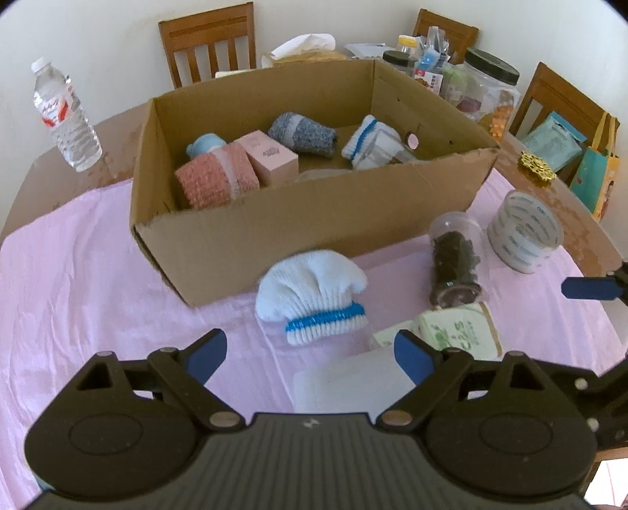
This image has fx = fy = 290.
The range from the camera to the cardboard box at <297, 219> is 0.174 m.
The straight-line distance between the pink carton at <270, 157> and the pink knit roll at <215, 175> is 0.061 m.
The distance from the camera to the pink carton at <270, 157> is 0.281 m.
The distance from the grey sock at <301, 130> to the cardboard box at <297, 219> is 0.166 m.
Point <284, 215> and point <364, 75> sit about 0.266 m from each other.
